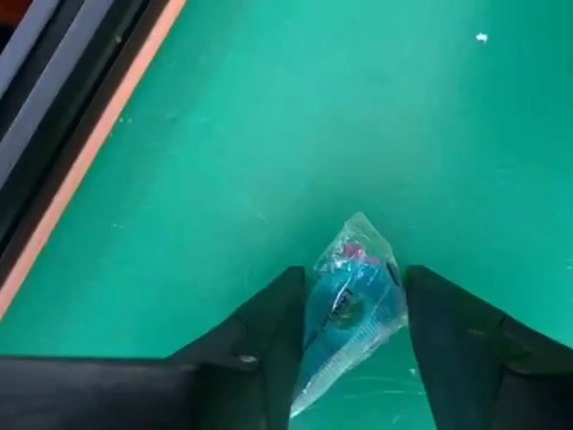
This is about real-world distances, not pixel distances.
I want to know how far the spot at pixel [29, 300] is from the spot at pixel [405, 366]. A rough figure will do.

11 cm.

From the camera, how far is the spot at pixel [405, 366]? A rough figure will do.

11 cm.

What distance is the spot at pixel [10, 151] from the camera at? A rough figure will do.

11 cm.

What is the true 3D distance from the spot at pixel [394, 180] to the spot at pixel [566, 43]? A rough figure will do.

7 cm.

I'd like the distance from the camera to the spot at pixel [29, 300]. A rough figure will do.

12 cm.

